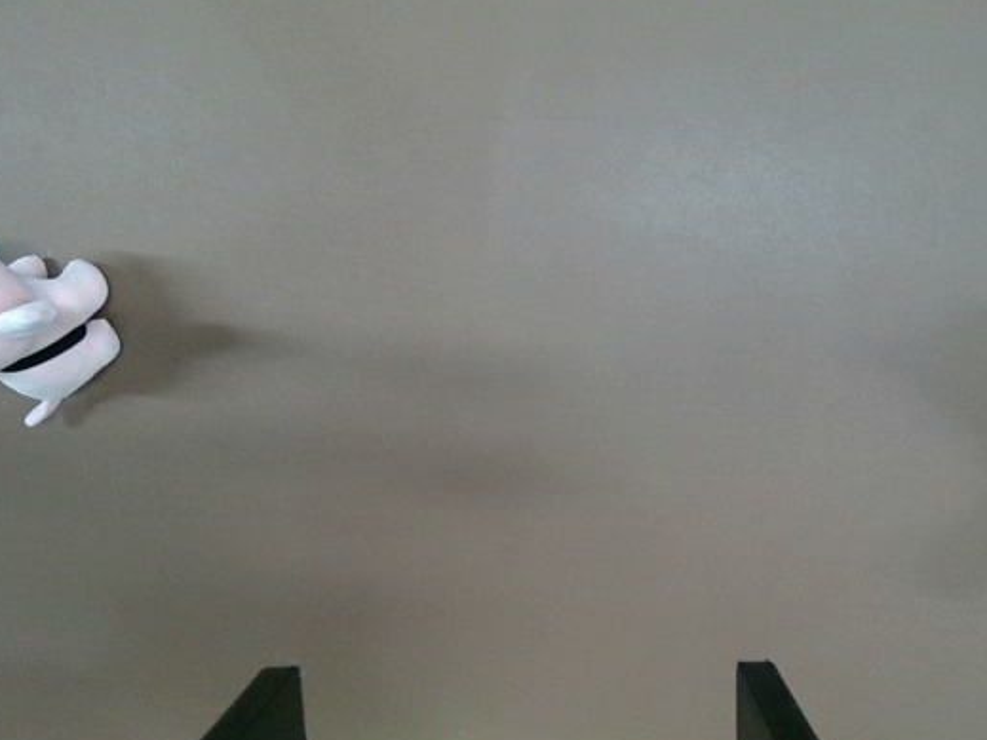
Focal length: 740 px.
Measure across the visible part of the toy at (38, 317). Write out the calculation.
True size ≈ 14.0 cm
Edge pixels: (38, 257), (38, 423)
Size in the image = 423 − 257 = 166 px
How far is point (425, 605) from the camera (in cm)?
68.6
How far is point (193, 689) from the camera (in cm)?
70.9
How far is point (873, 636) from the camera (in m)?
0.68
